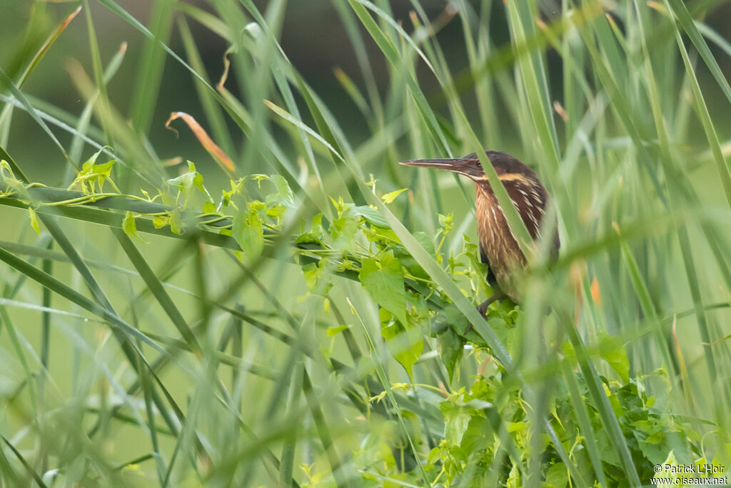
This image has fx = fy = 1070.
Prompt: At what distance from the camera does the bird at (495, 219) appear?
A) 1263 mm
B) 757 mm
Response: A)

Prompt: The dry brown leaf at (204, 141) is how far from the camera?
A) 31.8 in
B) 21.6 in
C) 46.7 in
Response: C)

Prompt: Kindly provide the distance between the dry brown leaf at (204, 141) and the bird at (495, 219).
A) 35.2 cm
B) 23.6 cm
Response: A)

